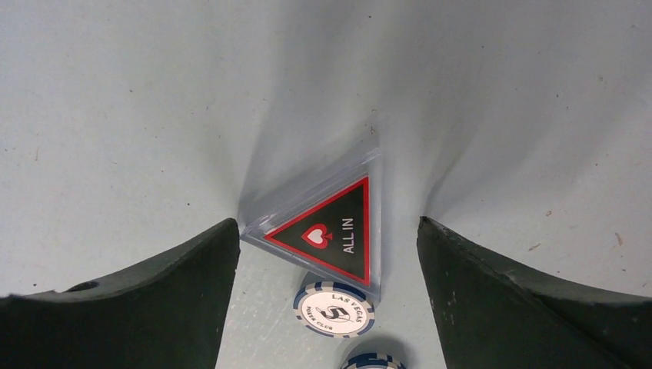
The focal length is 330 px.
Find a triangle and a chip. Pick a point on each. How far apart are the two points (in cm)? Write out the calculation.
Triangle: at (324, 236), depth ≈ 14.6 cm
Chip: at (334, 307), depth ≈ 15.9 cm
Difference across the image ≈ 3.7 cm
Depth difference = 15.9 − 14.6 = 1.3 cm
Straight-line distance = √(difference across the image² + depth difference²) = √(3.7² + 1.3²) = 3.9 cm
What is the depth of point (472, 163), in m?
0.14
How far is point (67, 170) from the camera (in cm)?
14.8
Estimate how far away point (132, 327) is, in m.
0.07
